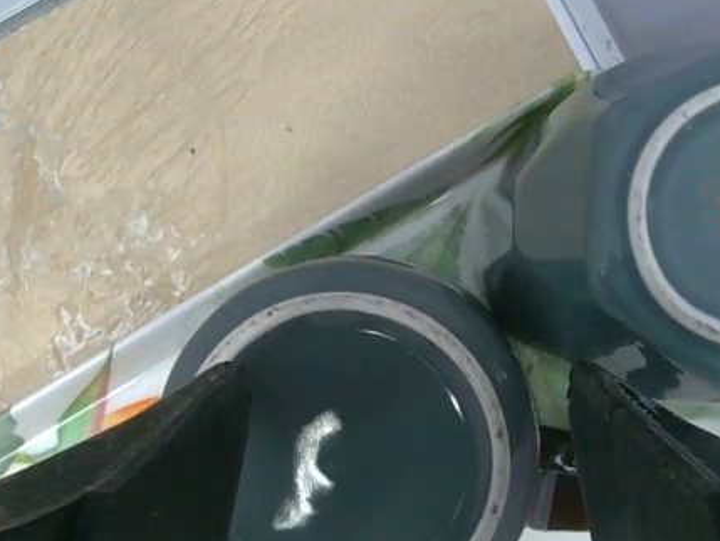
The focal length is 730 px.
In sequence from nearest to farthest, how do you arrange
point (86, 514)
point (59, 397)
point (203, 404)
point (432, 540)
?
1. point (86, 514)
2. point (203, 404)
3. point (432, 540)
4. point (59, 397)

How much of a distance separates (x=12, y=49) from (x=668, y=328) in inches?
9.01

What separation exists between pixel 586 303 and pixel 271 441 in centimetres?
7.0

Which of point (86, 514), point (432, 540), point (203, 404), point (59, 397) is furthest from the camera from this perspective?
point (59, 397)

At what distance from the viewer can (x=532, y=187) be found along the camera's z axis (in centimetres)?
15.1

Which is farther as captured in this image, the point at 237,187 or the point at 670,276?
the point at 237,187

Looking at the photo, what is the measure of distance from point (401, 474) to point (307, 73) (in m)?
0.144

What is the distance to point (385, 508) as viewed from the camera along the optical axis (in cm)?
15.0

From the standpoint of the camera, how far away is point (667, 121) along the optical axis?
0.122 metres

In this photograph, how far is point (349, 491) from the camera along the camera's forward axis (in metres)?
0.150

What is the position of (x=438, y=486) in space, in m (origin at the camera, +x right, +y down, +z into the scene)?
(0.016, 0.044, 0.149)

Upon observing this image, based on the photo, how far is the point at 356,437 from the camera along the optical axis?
0.150m

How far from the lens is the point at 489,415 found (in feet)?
0.486

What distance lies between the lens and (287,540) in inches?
5.97

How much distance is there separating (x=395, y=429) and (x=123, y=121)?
0.506 feet

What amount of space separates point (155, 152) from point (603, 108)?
0.162 meters

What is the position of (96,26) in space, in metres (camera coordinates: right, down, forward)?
(-0.087, -0.081, 0.249)

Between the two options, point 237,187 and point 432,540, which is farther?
point 237,187

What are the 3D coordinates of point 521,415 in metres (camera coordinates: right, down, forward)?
(0.034, 0.031, 0.152)

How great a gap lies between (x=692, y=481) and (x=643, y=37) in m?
0.211

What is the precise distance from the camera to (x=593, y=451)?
12.5 cm

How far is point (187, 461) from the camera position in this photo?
106mm

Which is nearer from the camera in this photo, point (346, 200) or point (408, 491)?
point (408, 491)
